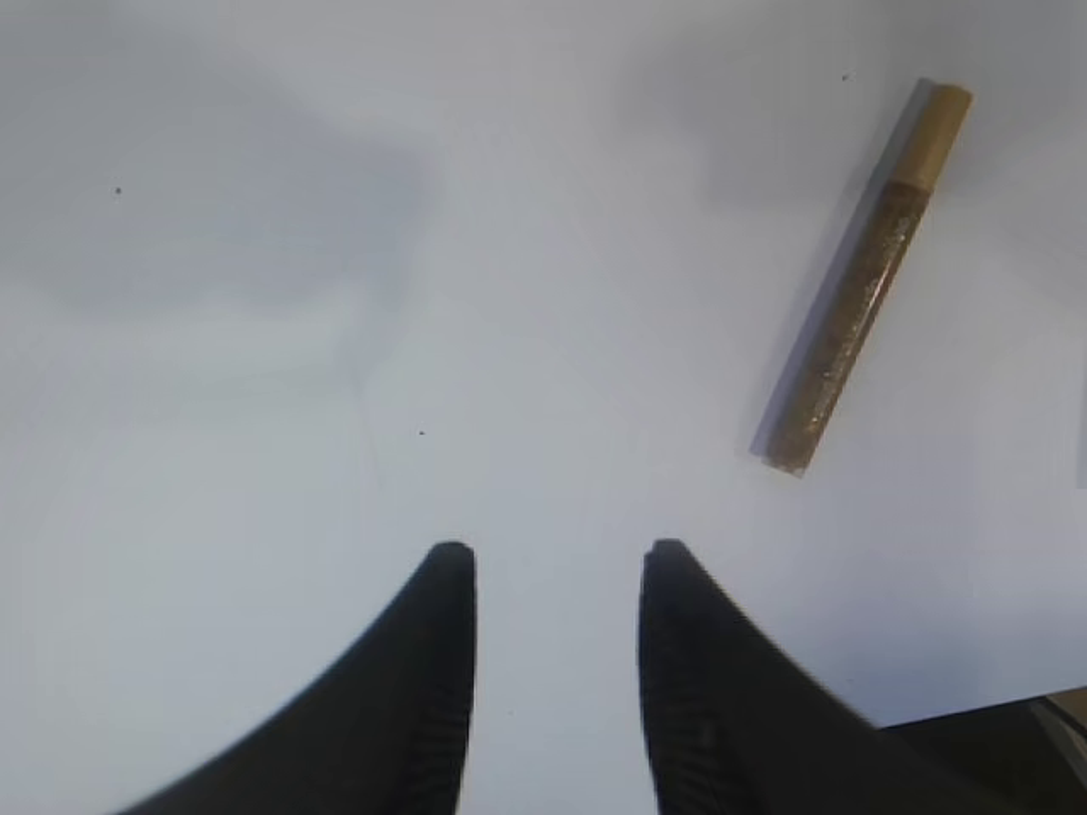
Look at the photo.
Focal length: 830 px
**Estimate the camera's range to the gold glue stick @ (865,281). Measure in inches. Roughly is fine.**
I'd estimate 10 in.

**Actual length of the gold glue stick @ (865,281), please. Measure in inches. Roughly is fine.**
5 in, roughly.

